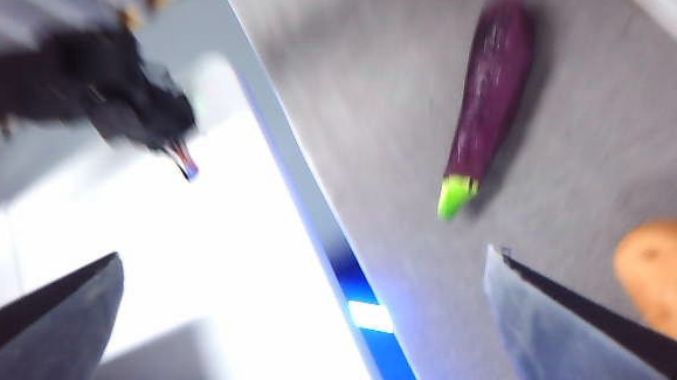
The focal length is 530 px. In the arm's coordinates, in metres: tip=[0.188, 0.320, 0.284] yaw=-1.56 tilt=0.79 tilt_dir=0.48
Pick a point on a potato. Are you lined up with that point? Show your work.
Potato: at (647, 251)
Spot straight below the gripper: (469, 311)
Error right in the picture: about 0.104 m
Error up in the picture: about 0.029 m
Picture right, in the arm's axes = (cos(yaw), sin(yaw)) = (cos(-1.56), sin(-1.56)) = (0.011, -1.000)
Picture up, in the arm's axes = (-sin(yaw), cos(yaw)) = (1.000, 0.011)
Move = error right * picture right + error up * picture up = 0.104 * (0.011, -1.000) + 0.029 * (1.000, 0.011) = (0.030, -0.104) m
New position = tip + move = (0.188, 0.320) + (0.030, -0.104) = (0.218, 0.216) m
Distance to move = sqrt(0.030^2 + (-0.104)^2) = 0.108 m
Lined up (within 0.02 m)? 0.108 >= 0.02, so no
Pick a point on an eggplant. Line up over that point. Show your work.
Eggplant: at (502, 54)
Spot straight below the gripper: (469, 311)
Error right in the picture: about 0.042 m
Error up in the picture: about 0.170 m
Picture right, in the arm's axes = (cos(yaw), sin(yaw)) = (cos(-1.56), sin(-1.56)) = (0.011, -1.000)
Picture up, in the arm's axes = (-sin(yaw), cos(yaw)) = (1.000, 0.011)
Move = error right * picture right + error up * picture up = 0.042 * (0.011, -1.000) + 0.170 * (1.000, 0.011) = (0.170, -0.040) m
New position = tip + move = (0.188, 0.320) + (0.170, -0.040) = (0.358, 0.280) m
Distance to move = sqrt(0.170^2 + (-0.040)^2) = 0.175 m
Already lined up (within 0.02 m)? 0.175 >= 0.02, so no
